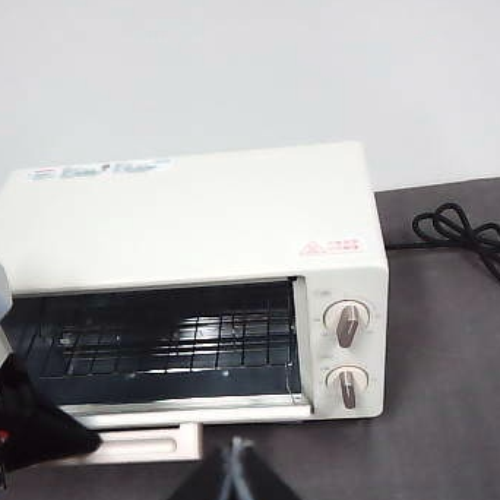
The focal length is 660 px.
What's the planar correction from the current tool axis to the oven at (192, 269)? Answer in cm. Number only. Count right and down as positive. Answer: -3.5, 6.8
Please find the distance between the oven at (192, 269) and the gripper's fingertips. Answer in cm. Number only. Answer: 39.0
